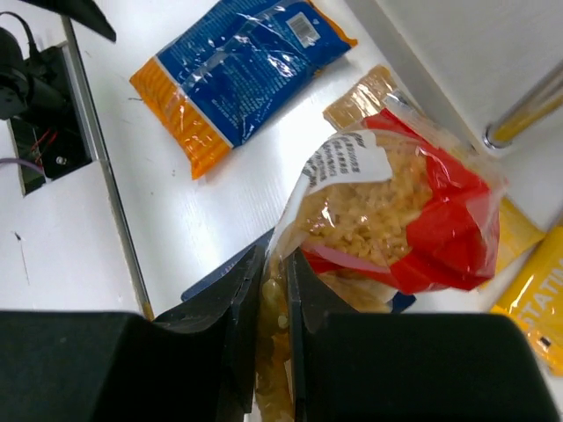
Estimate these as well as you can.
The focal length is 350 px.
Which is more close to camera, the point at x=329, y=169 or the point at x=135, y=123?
The point at x=329, y=169

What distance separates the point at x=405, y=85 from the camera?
16.8 inches

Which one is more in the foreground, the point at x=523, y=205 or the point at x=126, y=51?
The point at x=523, y=205

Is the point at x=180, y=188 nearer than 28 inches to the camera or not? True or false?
True

